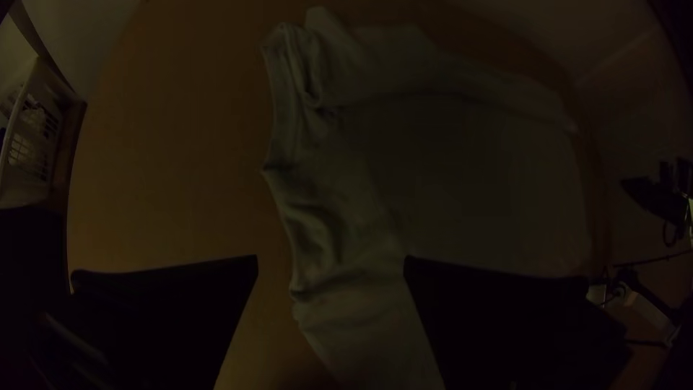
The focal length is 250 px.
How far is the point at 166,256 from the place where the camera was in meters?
0.20

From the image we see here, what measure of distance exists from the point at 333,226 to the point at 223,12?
0.35 m

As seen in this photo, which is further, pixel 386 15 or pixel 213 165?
pixel 386 15

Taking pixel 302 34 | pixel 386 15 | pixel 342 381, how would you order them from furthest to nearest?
pixel 386 15 > pixel 302 34 > pixel 342 381

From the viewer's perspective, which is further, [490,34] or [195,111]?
[490,34]

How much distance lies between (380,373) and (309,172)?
0.22 metres

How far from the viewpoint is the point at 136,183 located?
0.676ft

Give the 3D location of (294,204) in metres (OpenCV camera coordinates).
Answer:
(-0.032, 0.006, 0.225)

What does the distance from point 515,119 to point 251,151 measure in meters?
0.41

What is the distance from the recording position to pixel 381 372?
0.21m

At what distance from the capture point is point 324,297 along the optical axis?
220mm

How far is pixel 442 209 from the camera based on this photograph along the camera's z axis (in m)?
0.26

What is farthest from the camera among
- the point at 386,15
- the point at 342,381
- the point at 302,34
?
the point at 386,15

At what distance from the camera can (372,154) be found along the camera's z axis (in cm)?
25.3

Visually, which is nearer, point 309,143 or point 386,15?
point 309,143

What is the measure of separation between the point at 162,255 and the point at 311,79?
0.792ft

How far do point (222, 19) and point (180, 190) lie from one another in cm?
26.0

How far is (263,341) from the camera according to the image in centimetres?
20.1

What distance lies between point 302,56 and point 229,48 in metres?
0.10

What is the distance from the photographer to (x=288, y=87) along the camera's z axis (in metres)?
0.26

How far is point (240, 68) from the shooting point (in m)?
0.25

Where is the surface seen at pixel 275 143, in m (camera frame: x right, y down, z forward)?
(-0.055, -0.055, 0.241)

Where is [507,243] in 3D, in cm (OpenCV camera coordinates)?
(23.7, 6.1, 26.9)
